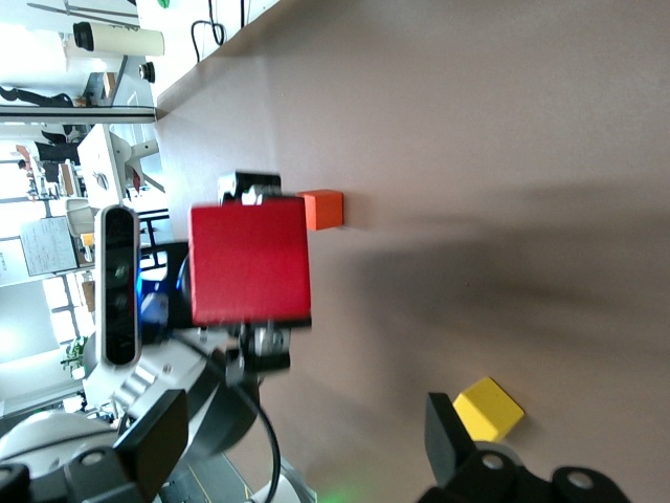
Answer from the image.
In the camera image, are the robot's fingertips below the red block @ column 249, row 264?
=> yes
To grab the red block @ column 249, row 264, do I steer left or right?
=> left
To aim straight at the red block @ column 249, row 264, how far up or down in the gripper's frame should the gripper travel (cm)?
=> up: 5.0 cm
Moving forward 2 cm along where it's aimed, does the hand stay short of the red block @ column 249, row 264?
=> yes
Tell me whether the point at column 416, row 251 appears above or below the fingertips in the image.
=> above
